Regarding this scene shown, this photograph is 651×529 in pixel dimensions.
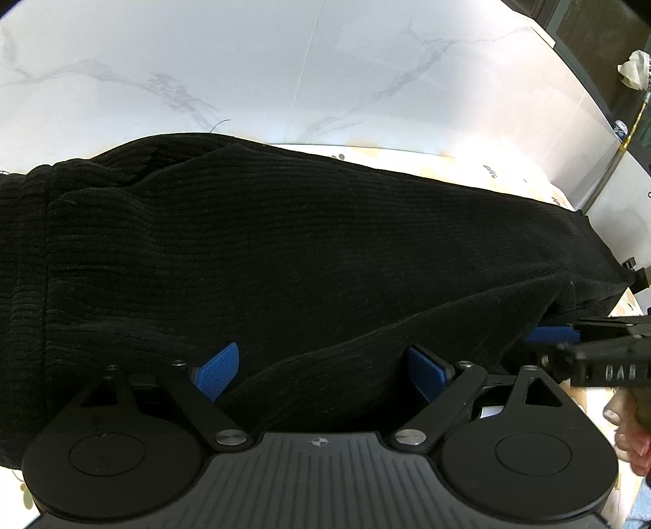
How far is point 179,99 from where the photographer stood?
0.254 metres

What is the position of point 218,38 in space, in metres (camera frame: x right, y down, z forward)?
(-0.102, -0.225, 0.209)

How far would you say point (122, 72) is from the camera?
0.204m

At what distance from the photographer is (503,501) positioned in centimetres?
3.6

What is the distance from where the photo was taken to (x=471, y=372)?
9.0 centimetres

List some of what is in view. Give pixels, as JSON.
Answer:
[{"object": "crumpled white cloth", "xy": [633, 67]}]

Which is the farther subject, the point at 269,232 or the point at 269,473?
the point at 269,232

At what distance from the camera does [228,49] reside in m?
0.221

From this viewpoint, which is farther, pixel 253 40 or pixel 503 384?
pixel 253 40

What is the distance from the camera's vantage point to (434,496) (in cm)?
4.1

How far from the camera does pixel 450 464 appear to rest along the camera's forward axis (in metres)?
0.049

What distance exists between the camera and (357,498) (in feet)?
0.139

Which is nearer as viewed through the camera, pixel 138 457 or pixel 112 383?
pixel 138 457

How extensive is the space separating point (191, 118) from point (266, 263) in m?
0.230

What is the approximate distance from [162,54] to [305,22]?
0.144 metres

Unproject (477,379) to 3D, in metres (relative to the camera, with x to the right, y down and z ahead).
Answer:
(0.049, 0.034, 0.085)

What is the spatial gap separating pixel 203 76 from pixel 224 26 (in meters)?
0.059

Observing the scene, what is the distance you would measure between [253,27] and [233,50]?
30mm
